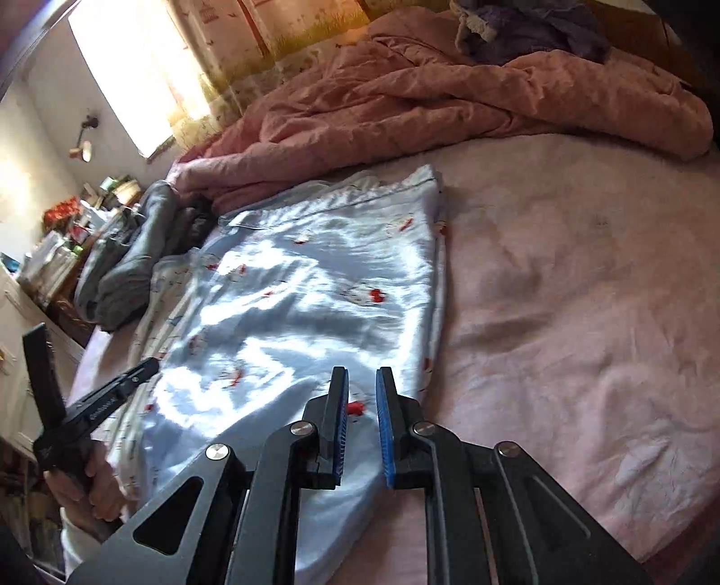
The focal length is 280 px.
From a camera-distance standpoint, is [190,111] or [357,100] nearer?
[357,100]

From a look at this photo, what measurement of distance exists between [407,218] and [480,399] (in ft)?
0.564

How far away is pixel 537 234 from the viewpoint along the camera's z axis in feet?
0.619

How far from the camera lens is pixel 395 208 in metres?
0.266

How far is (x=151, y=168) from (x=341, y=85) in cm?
140.8

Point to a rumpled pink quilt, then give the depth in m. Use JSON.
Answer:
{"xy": [450, 95], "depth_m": 0.333}

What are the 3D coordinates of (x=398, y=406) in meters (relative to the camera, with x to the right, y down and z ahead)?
(0.013, 0.034, 0.087)

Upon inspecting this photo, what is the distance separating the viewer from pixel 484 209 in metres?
0.234

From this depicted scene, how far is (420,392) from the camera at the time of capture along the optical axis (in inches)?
5.46

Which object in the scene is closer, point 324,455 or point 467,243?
point 324,455

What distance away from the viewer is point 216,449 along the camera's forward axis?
6.2 centimetres

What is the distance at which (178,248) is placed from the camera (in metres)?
0.448

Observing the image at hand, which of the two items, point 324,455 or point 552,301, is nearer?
point 324,455

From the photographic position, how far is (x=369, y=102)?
39.0 centimetres

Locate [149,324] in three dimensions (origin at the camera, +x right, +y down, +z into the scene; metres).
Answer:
(-0.316, 0.032, 0.326)

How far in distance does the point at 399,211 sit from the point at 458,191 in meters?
0.076

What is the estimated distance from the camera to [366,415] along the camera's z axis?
5.39 inches

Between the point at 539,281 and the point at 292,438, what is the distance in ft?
0.594
